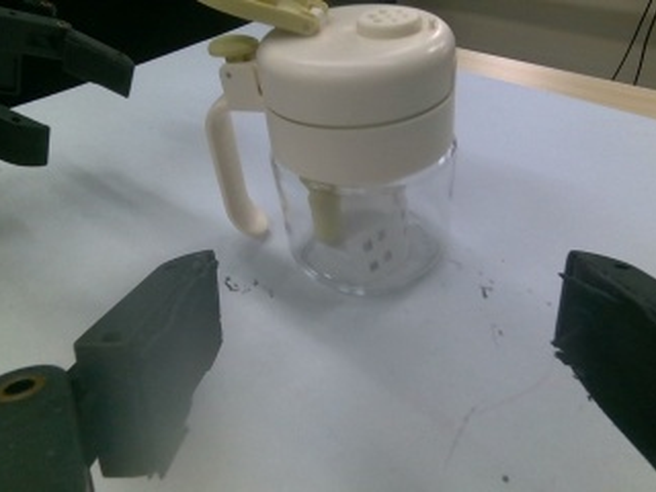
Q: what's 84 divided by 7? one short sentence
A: 84 divided by 7 is 12.
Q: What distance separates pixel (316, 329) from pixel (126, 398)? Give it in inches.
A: About 5.8 in
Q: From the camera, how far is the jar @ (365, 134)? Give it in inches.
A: About 6.2 in
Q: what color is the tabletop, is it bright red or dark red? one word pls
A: Neither
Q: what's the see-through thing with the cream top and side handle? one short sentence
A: It's a clear container with a handle, likely a seasoning or condiment jar.
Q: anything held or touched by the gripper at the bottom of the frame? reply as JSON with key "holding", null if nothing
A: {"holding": null}
